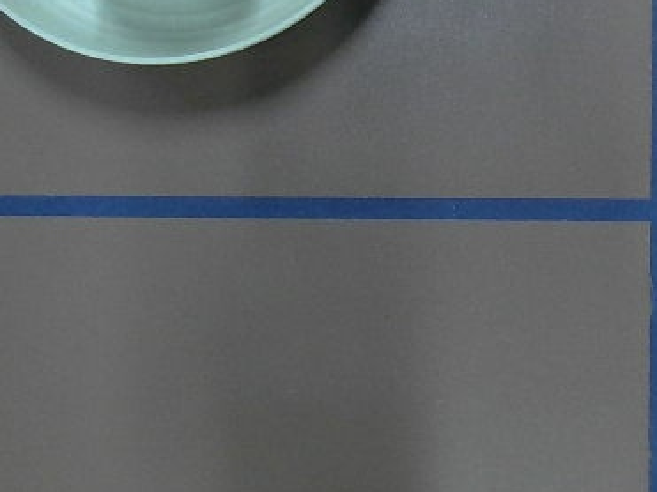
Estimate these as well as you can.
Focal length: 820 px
Input: How far is pixel x=96, y=170 from where the picture was taken?
(A) 8.2 inches (B) 4.3 inches (C) 2.2 inches (D) 15.9 inches
Output: D
Input: For this image, determine the depth of pixel x=126, y=163.
(A) 15.9 inches (B) 9.0 inches
Output: A
Input: What distance is pixel x=124, y=278 from the camera at?
(A) 8.7 inches (B) 15.7 inches
Output: B
